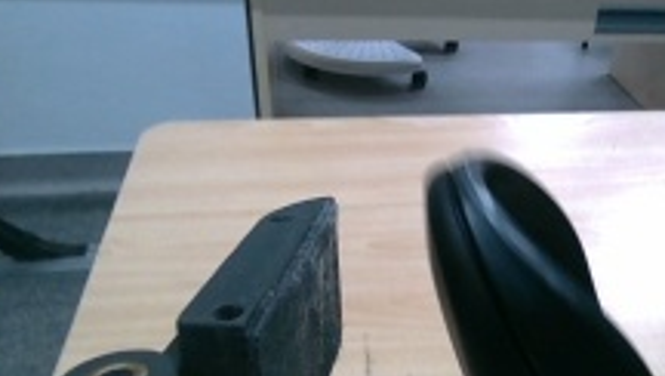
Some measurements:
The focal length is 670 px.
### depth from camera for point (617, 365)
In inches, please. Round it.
Point (617, 365) sits about 3 inches away.

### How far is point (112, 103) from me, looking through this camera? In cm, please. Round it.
Looks like 152 centimetres.

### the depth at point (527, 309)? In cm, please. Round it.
I'd estimate 7 centimetres.

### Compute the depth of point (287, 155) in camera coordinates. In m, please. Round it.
Around 0.53 metres.

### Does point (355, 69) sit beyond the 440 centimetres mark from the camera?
no

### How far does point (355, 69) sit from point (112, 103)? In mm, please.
Around 760 millimetres.

